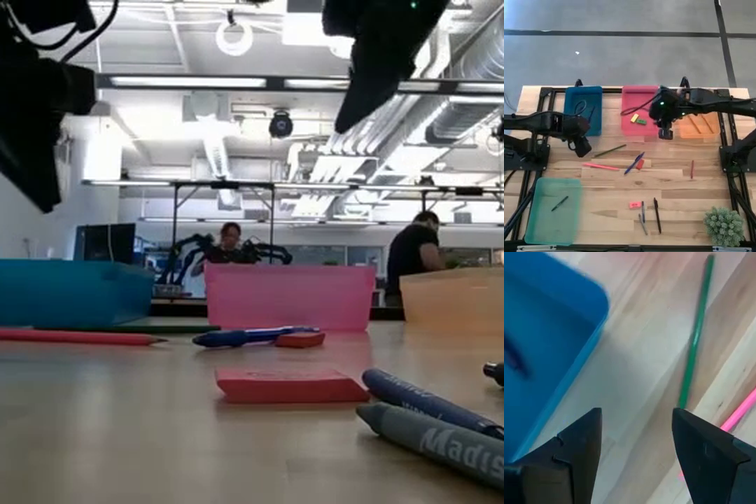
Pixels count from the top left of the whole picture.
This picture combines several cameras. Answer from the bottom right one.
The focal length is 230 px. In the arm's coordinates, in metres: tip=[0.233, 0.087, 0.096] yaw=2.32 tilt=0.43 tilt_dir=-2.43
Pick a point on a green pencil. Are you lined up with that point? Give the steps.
Green pencil: pixel (696, 330)
Spot straight below the gripper: (629, 409)
Gap right in the image ~ 0.067 m
Gap up in the image ~ 0.078 m
Image right, in the arm's axes = (cos(yaw), sin(yaw)) = (cos(2.32), sin(2.32)) = (-0.681, 0.732)
Image up, in the arm's axes = (-sin(yaw), cos(yaw)) = (-0.732, -0.681)
Move = gap right * image right + gap up * image up = 0.067 * (-0.681, 0.732) + 0.078 * (-0.732, -0.681) = (-0.103, -0.004) m
Target = tip + move = (0.233, 0.087) + (-0.103, -0.004) = (0.130, 0.083) m
Length of the move = sqrt((-0.103)**2 + (-0.004)**2) = 0.103 m
Lined up (within 0.02 m)? 0.103 >= 0.02, so no
